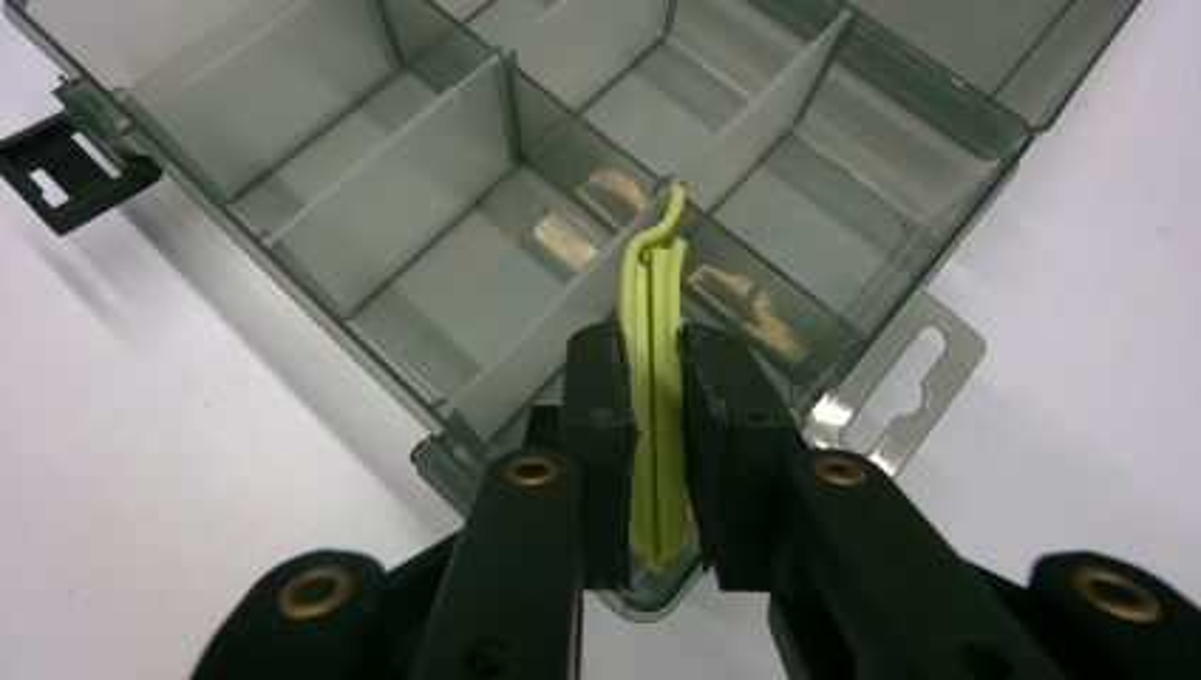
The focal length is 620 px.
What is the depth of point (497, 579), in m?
0.053
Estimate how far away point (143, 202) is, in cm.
16.4
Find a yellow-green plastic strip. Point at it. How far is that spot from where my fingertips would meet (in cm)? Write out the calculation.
Where the fingertips would meet: at (648, 375), depth ≈ 11.2 cm
Yellow-green plastic strip: at (658, 398), depth ≈ 9.1 cm
Ahead = object depth - fingertip depth = 9.1 - 11.2 = -2.1 cm
Right of the fingertips ≈ 0.0 cm
Down from the fingertips ≈ 0.2 cm
Straight-line distance = √(ahead² + right² + down²) = √((-2.1)² + 0.0² + 0.2²) = 2.1 cm
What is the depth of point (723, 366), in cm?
8.5
